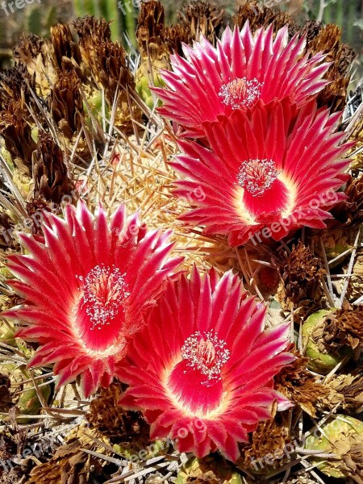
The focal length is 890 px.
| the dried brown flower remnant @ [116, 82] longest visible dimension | 35 mm |
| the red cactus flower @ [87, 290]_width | 56 mm |
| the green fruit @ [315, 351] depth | 263 mm |
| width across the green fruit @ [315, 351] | 18 mm |
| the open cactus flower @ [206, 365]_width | 51 mm |
